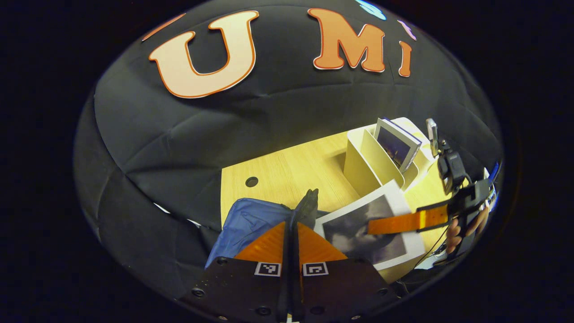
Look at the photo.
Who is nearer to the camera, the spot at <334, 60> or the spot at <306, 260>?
the spot at <306, 260>
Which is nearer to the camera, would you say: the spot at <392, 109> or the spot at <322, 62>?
the spot at <322, 62>
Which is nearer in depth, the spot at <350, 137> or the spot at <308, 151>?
the spot at <350, 137>
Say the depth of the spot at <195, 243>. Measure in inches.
about 20.0 inches
